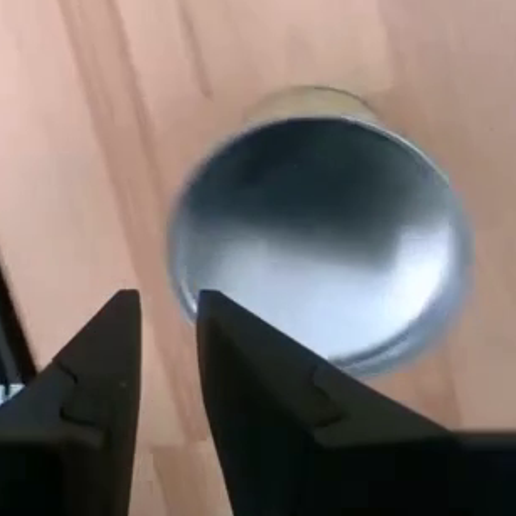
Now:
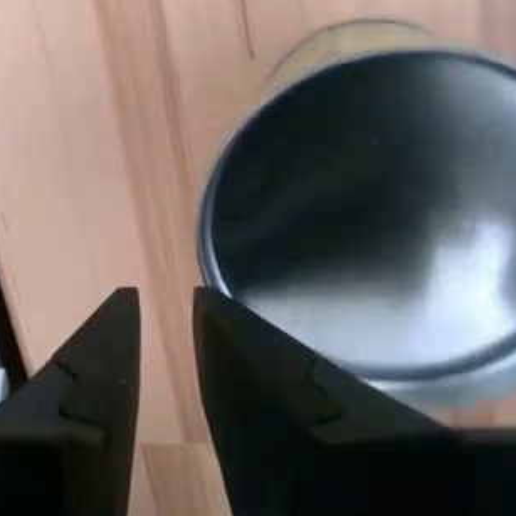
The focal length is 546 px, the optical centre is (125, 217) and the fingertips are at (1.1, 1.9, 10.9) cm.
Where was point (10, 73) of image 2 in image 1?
[13, 130]
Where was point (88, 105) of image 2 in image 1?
[79, 151]
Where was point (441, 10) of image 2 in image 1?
[364, 73]
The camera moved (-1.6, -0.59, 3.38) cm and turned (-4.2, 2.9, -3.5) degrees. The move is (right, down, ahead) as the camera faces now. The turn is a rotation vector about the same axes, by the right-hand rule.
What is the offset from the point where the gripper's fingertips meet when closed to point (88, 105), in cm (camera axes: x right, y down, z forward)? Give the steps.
Same point in image 1: (79, 151)
Lens distortion: small
Without the rotation = (79, 151) rotated by (4.2, -2.9, 3.5) degrees = (56, 106)
Shift in x = 56 − 88 = -32 px
Pixels from centre = 56 − 125 = -69 px
Depth = (focal length × move right − pixels from centre × move ahead) / shift = (546 × (-1.6) − (-69) × 3.38) / (-32) = (-873.6 − (-233.22)) / (-32) = -640.38 / (-32) = 20.0 cm
Right of the camera = (x − centre x) × depth / focal length = (88 − 125) × 20.0 / 546 = -1.4 cm
Down from the camera = (y − centre y) × depth / focal length = (105 − 217) × 20.0 / 546 = -4.1 cm
Offset = (right, down, depth) − fingertips = (-1.4, -4.1, 20.0) − (1.1, 1.9, 10.9) = (-2.5, -6.0, 9.1) cm
Between the fingers? no
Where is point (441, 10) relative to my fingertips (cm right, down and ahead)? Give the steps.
Same point in image 1: (364, 73)
Lens distortion: small
Without the rotation = (364, 73) rotated by (4.2, -2.9, 3.5) degrees = (346, 47)
Shift in x = 346 − 441 = -95 px
Pixels from centre = 346 − 125 = 221 px
Depth = (focal length × move right − pixels from centre × move ahead) / shift = (546 × (-1.6) − 221 × 3.38) / (-95) = (-873.6 − 746.98) / (-95) = -1620.58 / (-95) = 17.1 cm
Right of the camera ≈ 10.0 cm
Down from the camera ≈ -6.6 cm
Offset = (right, down, depth) − fingertips = (10.0, -6.6, 17.1) − (1.1, 1.9, 10.9) = (8.9, -8.5, 6.2) cm
Between the fingers? no
